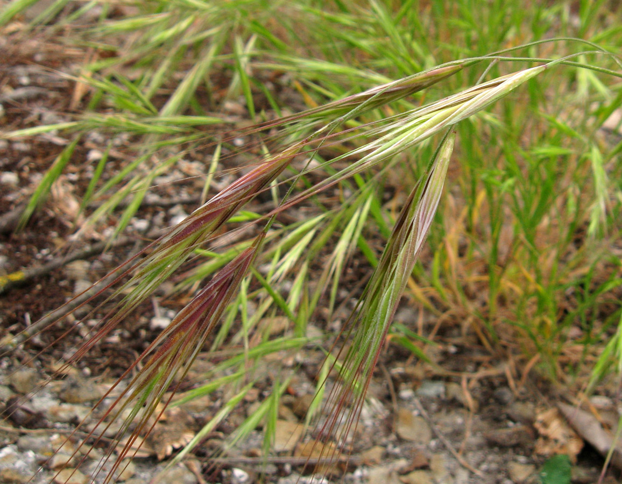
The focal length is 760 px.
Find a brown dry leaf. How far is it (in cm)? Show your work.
Pixel: (556, 435)
Edges: (537, 412), (576, 461)
Size in the image = √((576 − 537)² + (461 − 412)²) = 63 px
Actual size ≈ 2.4 cm
Depth = focal length × actual size / size in the image = 760 × 2.4 / 63 = 29.0 cm
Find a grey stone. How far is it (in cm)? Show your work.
Pixel: (79, 391)
Edges: (60, 389), (100, 392)
Size in the image = √((100 − 60)² + (392 − 389)²) = 40 px
Actual size ≈ 1.5 cm
Depth = focal length × actual size / size in the image = 760 × 1.5 / 40 = 28.5 cm
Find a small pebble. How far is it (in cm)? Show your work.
Pixel: (412, 427)
Edges: (397, 414), (429, 441)
Size in the image = √((429 − 397)² + (441 − 414)²) = 42 px
Actual size ≈ 1.6 cm
Depth = focal length × actual size / size in the image = 760 × 1.6 / 42 = 29.0 cm
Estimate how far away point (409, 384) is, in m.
0.317
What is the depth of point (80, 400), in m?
0.286
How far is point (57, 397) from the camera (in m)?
0.286
